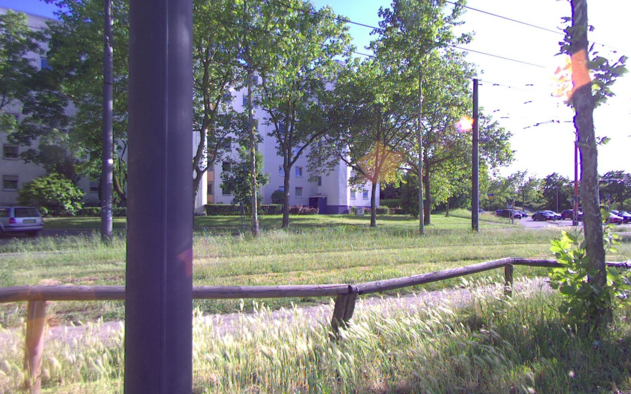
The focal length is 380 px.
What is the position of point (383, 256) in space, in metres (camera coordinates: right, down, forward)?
(1.77, 1.49, 9.94)

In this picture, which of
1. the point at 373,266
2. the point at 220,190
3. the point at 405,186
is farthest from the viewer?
the point at 405,186

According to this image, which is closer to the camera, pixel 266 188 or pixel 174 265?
pixel 174 265

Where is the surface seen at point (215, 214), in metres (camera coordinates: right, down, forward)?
(-9.47, 1.59, 35.78)

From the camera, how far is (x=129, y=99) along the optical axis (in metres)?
1.80

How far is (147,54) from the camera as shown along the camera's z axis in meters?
1.79

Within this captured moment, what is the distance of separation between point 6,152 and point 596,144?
47.8 m

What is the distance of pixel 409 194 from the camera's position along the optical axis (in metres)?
49.8

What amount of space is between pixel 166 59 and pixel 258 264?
6958 mm

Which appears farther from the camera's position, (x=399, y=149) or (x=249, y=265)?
(x=399, y=149)

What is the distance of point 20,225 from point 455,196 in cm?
6260

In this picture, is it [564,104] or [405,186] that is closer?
[564,104]

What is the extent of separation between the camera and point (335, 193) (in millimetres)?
51694

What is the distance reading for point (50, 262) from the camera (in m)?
8.63

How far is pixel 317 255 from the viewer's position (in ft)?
33.5

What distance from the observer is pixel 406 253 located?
10799mm

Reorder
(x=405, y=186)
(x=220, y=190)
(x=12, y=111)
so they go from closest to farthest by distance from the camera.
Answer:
(x=12, y=111)
(x=220, y=190)
(x=405, y=186)

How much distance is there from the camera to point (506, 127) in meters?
32.3

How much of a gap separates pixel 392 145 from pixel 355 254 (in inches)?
1099

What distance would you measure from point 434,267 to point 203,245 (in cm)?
676

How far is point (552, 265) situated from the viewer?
4.75 m

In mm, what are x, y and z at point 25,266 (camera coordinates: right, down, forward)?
(-6269, 1444, 8081)

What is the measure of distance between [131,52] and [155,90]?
0.63 ft
